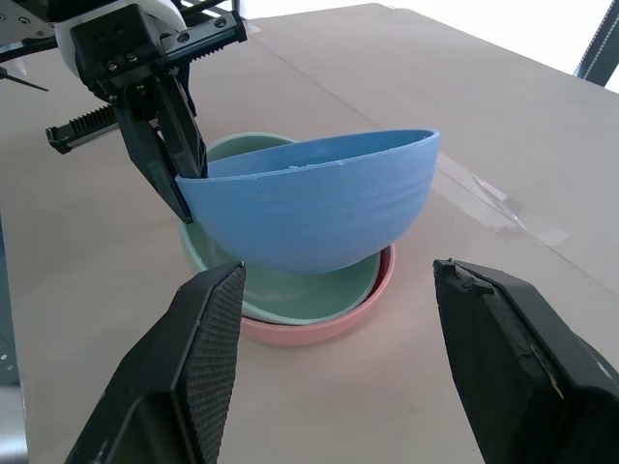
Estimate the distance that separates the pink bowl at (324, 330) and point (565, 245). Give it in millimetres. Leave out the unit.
266
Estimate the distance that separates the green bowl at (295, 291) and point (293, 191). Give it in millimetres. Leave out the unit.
120
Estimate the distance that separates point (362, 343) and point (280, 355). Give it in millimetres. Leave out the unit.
56
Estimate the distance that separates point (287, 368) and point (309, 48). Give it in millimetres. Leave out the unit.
556
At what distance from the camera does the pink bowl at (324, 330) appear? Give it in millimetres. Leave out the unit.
218
